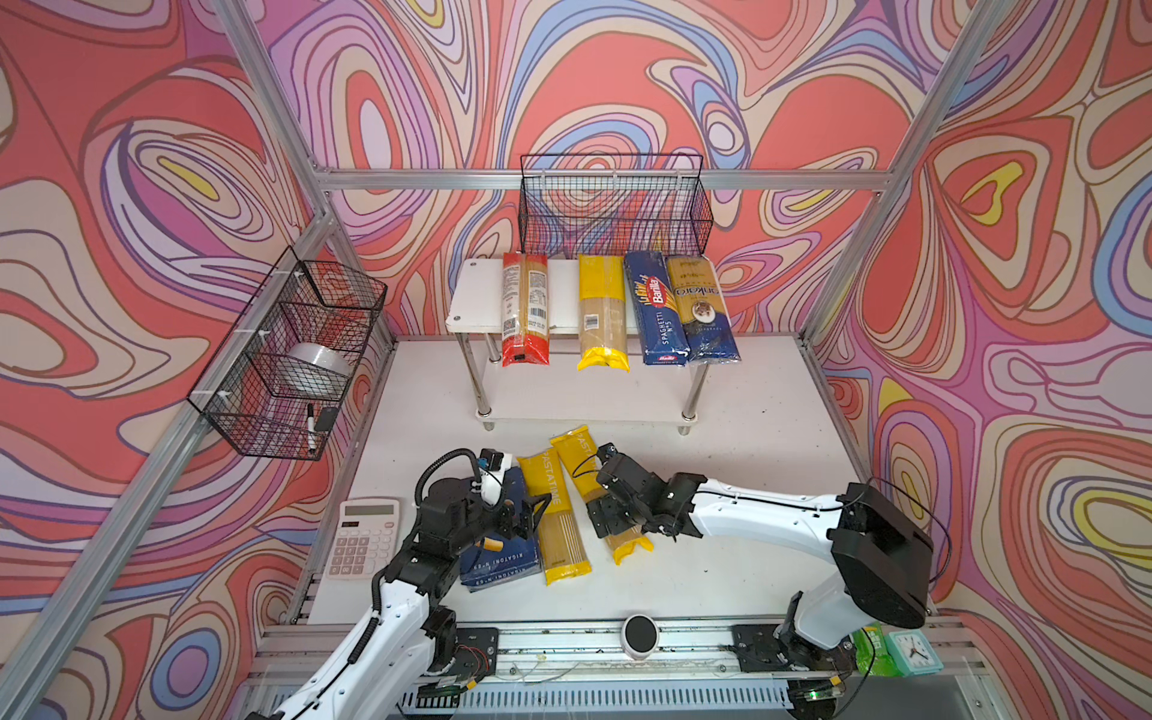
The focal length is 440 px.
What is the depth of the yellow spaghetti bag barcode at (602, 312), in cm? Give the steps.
Real span ~ 8.2 cm
Endpoints: (579, 312), (626, 312)
Span in the image = 626 - 579 = 47 px
Depth = focal length * real span / span in the image = 440 * 8.2 / 47 = 76.8 cm
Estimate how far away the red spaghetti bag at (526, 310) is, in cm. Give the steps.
Real span ~ 8.7 cm
Endpoints: (501, 310), (551, 310)
Span in the image = 551 - 501 = 50 px
Depth = focal length * real span / span in the image = 440 * 8.7 / 50 = 76.6 cm
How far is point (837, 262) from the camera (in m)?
1.102
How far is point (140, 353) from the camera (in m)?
0.557
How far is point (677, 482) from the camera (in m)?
0.635
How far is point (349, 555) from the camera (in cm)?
83.5
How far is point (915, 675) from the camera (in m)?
0.720
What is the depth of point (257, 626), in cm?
75.0
